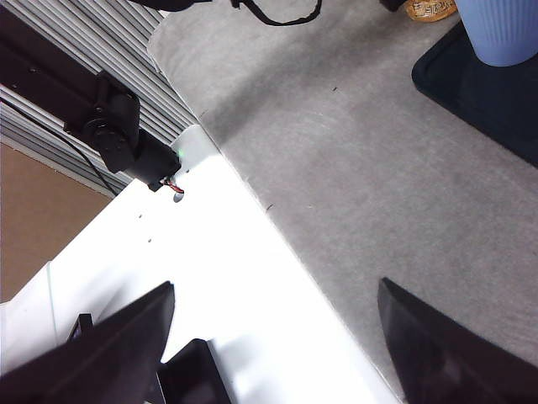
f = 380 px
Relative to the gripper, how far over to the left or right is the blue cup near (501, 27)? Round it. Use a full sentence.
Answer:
The lateral move that lines the hand up with the blue cup near (501, 27) is 0.17 m right.
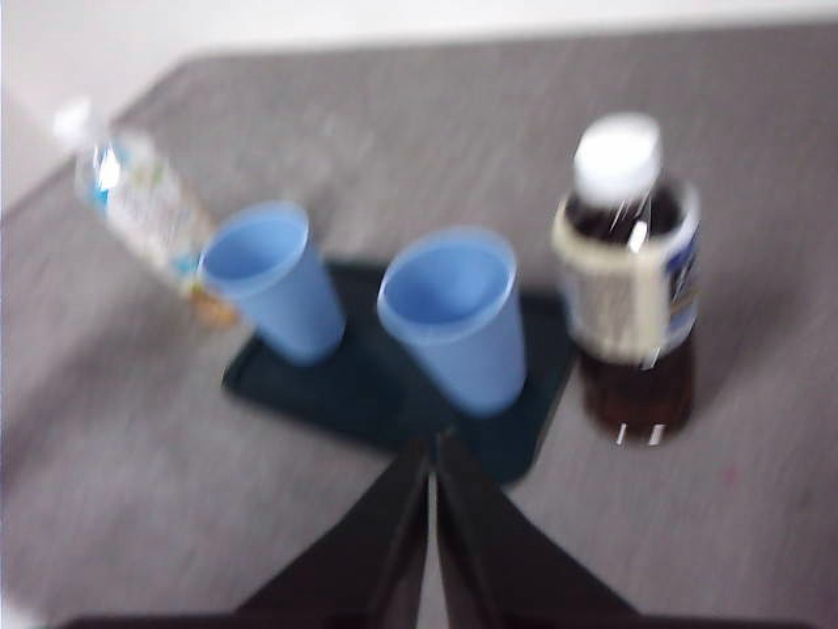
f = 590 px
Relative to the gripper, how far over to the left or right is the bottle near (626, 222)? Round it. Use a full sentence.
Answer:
The lateral move that lines the hand up with the bottle near (626, 222) is 0.08 m right.
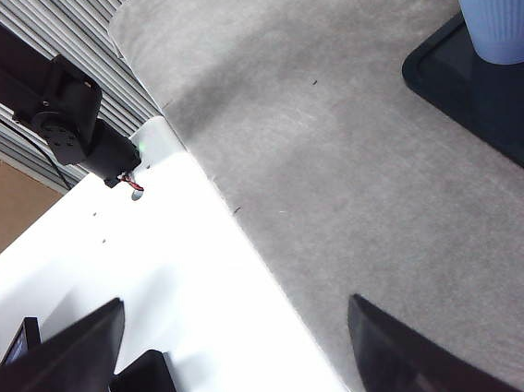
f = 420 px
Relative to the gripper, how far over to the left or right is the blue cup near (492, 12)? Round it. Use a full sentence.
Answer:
The lateral move that lines the hand up with the blue cup near (492, 12) is 0.17 m right.
